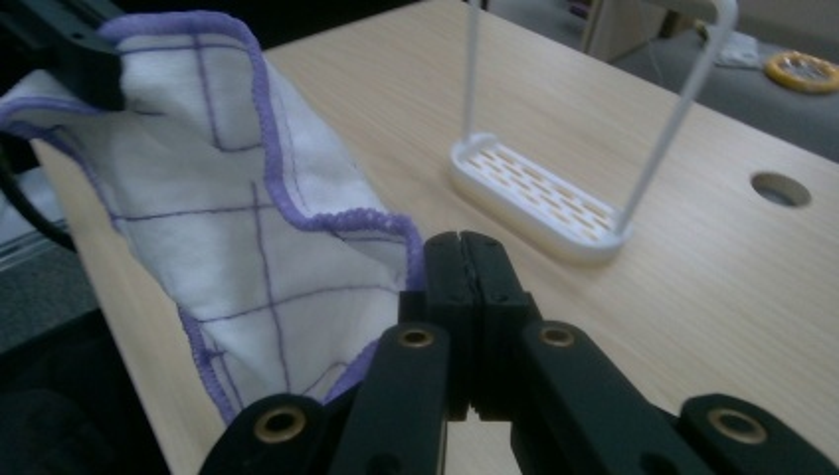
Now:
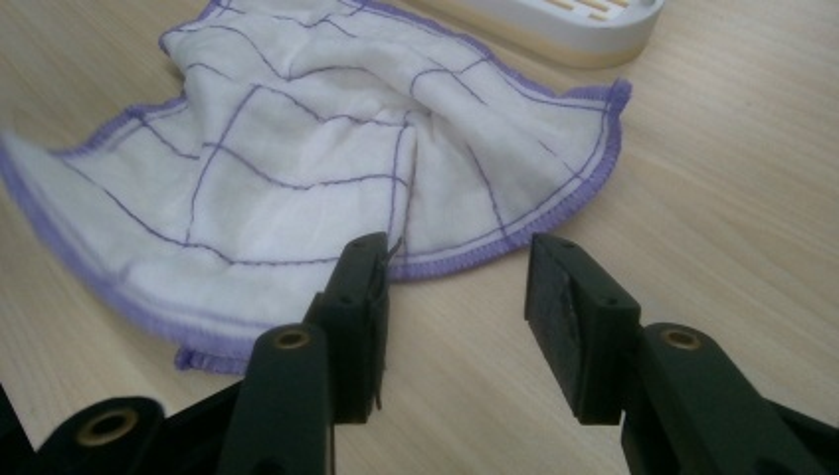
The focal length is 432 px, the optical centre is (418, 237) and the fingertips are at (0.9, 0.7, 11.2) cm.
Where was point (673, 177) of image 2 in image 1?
[630, 355]
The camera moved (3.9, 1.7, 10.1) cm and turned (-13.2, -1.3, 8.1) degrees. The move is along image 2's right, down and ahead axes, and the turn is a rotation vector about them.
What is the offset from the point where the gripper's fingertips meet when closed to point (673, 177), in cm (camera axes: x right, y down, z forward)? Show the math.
Same point in image 1: (630, 355)
Lens distortion: small
Corrected for the turn = (630, 355) rotated by (13.2, 1.3, -8.1) degrees = (644, 223)
Disparity in y = 223 − 177 = 46 px
Pixels from centre = 223 − 237 = -14 px
Depth = (focal length × move down − pixels from centre × move ahead) / disparity = (432 × 1.7 − (-14) × 10.1) / 46 = (734.4 − (-141.4)) / 46 = 875.8 / 46 = 19.0 cm
Right of the camera = (x − centre x) × depth / focal length = (673 − 418) × 19.0 / 432 = 11.2 cm
Down from the camera = (y − centre y) × depth / focal length = (177 − 237) × 19.0 / 432 = -2.6 cm
From the fingertips = (right, down, depth) − fingertips = (11.2, -2.6, 19.0) − (0.9, 0.7, 11.2) = (10.3, -3.3, 7.8) cm
If I closed now, would that point be between the fingertips? no
